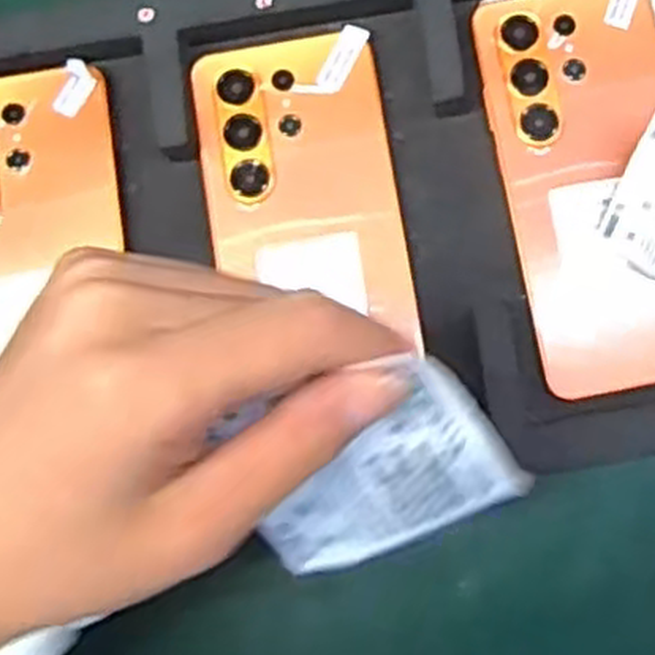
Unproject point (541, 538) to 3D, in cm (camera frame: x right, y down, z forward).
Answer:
(8.8, 8.5, 39.9)

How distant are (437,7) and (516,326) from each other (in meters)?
0.136

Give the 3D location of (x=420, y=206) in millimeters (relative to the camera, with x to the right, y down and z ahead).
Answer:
(39, -52, 405)

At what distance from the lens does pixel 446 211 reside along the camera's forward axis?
40.3 centimetres

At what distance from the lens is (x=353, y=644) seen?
0.412 meters

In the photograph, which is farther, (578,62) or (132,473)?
(578,62)

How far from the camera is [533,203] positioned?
0.391 metres

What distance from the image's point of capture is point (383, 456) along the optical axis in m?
0.275

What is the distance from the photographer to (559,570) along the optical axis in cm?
39.7

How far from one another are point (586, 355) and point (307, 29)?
0.591 ft

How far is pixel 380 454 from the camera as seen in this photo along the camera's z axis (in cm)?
27.5

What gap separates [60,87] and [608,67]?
0.761ft

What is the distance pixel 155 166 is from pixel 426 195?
115 mm

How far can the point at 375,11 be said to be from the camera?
397 millimetres

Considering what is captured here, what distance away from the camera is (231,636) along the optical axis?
411mm

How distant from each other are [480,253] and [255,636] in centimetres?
17.8

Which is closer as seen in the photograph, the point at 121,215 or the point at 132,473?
the point at 132,473

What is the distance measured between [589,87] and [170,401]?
246 millimetres

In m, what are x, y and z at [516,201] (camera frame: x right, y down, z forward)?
(0.079, -0.052, 0.393)

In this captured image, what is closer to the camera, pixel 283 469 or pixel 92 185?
pixel 283 469

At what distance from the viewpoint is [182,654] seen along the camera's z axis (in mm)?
410
